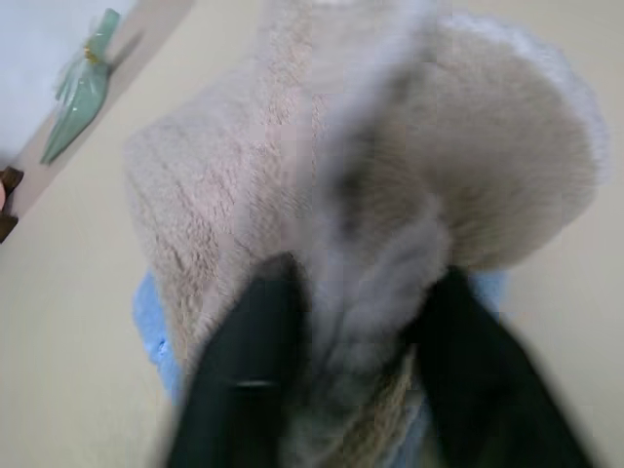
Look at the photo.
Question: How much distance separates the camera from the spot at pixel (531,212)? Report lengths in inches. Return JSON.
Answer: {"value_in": 3}

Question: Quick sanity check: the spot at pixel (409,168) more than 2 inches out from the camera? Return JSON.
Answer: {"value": true}

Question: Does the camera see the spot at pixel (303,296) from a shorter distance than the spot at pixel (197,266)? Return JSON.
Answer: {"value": true}

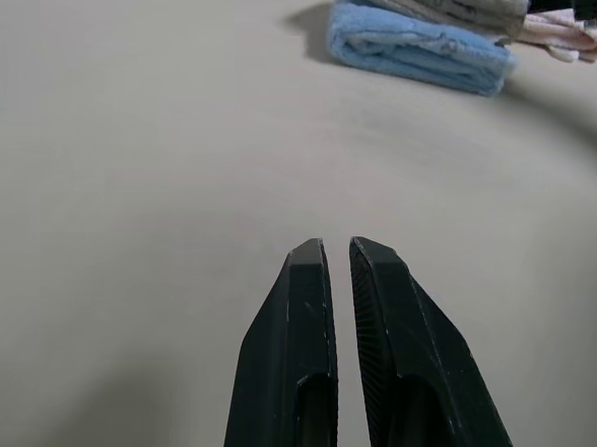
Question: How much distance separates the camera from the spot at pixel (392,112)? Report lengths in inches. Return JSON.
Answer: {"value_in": 12}

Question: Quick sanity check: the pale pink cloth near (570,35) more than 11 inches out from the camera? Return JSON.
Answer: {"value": true}

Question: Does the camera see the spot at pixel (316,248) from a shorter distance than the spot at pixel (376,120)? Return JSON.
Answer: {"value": true}

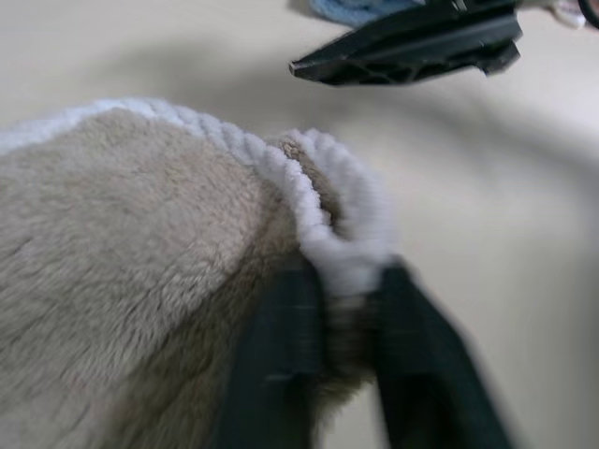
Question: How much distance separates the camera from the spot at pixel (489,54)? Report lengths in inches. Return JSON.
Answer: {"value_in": 5}

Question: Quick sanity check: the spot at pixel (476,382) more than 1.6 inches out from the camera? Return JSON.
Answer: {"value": true}

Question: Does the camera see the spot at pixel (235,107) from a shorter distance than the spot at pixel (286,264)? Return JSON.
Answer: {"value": false}

